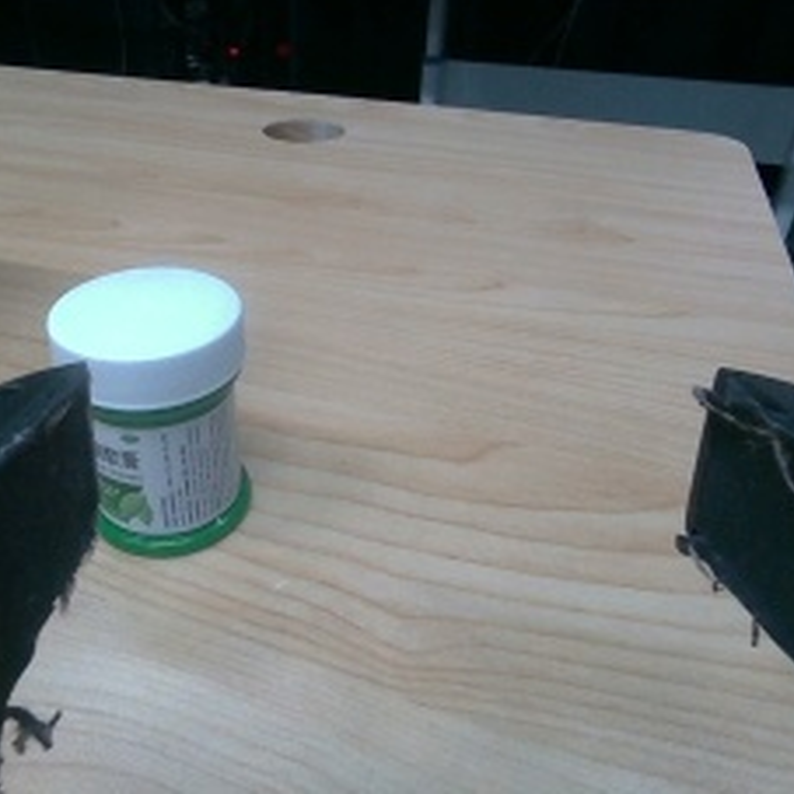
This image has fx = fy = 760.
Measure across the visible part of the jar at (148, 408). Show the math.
Physical span ≈ 6.3 cm
Edge pixels: (143, 271), (154, 554)
Span in the image = sqrt((154 - 143)^2 + (554 - 271)^2) = 283 px
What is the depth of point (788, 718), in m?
0.140
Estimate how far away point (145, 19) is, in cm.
171.6
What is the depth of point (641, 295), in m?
0.284
